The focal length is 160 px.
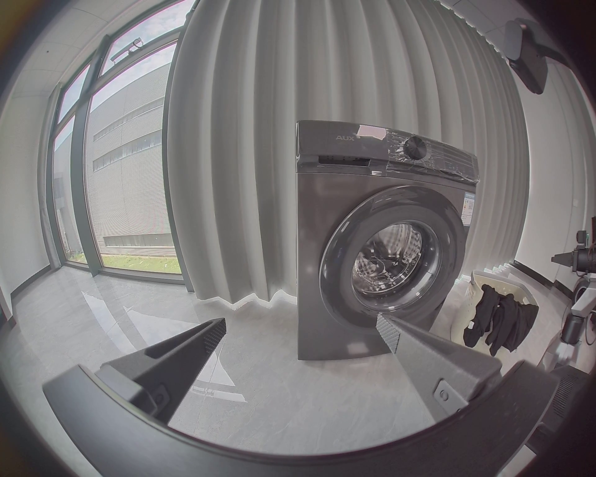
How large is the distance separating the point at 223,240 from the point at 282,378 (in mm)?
689

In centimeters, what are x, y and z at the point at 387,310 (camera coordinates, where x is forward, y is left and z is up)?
(46.5, -29.9, -24.1)

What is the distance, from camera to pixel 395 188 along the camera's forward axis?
32.2cm

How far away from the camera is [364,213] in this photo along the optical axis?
34.5 cm

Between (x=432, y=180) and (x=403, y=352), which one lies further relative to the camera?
(x=432, y=180)

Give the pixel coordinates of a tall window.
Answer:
[124, 161]

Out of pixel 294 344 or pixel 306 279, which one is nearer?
pixel 306 279

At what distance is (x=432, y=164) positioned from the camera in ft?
1.05

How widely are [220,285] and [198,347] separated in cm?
95.1

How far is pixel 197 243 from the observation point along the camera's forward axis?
0.82m

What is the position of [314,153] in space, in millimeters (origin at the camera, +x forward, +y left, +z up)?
(329, -38, 186)

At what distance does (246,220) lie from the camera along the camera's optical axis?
31.57 inches

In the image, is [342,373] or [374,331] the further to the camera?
[342,373]

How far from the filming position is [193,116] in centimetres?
61.0

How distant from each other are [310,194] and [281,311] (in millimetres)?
760

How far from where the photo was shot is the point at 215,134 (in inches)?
24.76

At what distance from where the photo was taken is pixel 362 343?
20.97 inches

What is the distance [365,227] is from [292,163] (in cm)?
50.6
